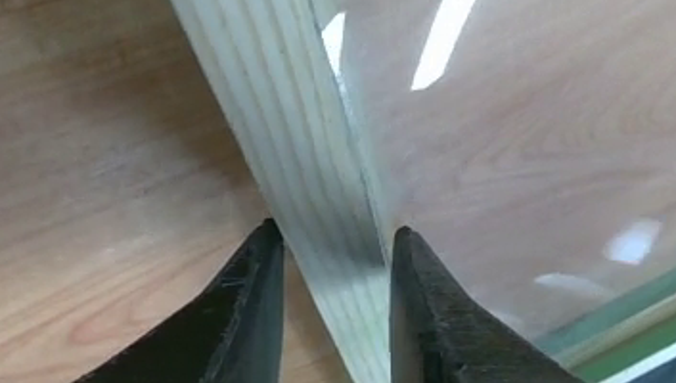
The direct distance between the surface at (115, 219) and the surface at (650, 67) works out to 0.112 m.
The direct distance between the surface at (66, 87) and the surface at (556, 77) works out to 0.093 m.
The direct distance between the surface at (588, 171) and the surface at (364, 180) works out to 0.071 m.
Relative to the surface at (81, 106), the surface at (588, 171) is further back by 0.073 m.
